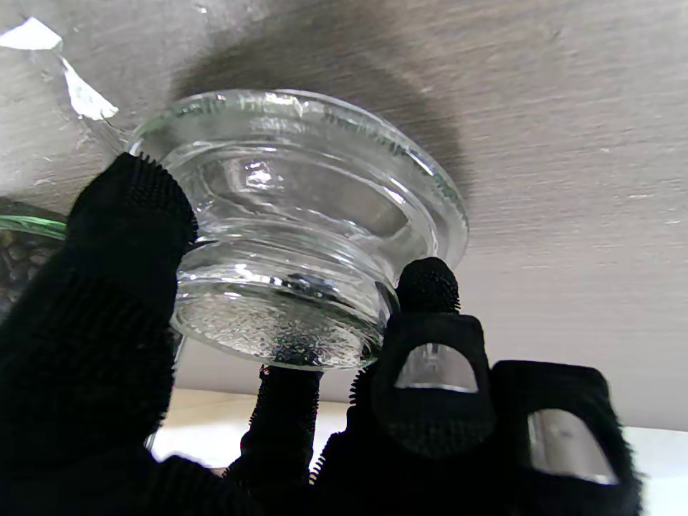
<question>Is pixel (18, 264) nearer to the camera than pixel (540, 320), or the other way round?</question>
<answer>Pixel (18, 264)</answer>
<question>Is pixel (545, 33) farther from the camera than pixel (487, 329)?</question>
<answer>No</answer>
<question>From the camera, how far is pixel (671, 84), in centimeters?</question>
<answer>7.9 cm</answer>
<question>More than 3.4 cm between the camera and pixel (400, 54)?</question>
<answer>Yes</answer>
